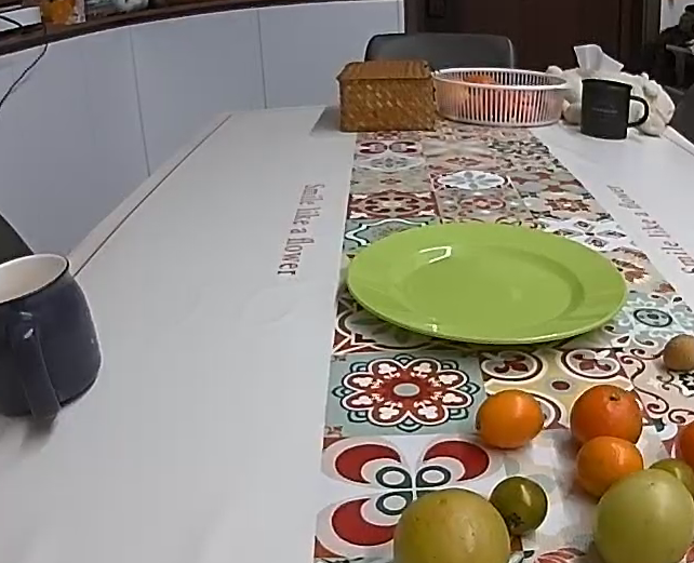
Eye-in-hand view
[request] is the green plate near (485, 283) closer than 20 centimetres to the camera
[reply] no
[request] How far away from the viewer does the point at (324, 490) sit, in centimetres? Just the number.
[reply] 33.3
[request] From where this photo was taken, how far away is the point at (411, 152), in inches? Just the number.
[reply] 38.0
